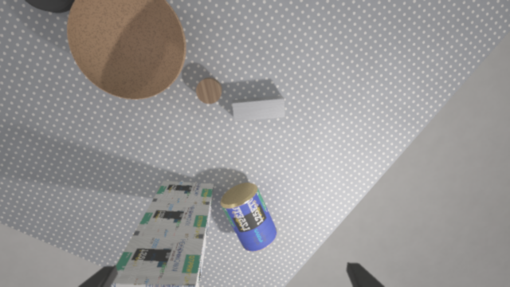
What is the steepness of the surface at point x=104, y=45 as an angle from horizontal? 39°.
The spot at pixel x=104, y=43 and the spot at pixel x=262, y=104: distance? 264 mm.
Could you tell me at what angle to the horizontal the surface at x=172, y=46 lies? 36°.
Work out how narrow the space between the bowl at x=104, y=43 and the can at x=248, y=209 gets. 215 mm.
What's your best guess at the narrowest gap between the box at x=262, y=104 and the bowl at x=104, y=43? 93 mm.
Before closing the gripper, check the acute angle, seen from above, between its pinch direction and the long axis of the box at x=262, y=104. 4°.
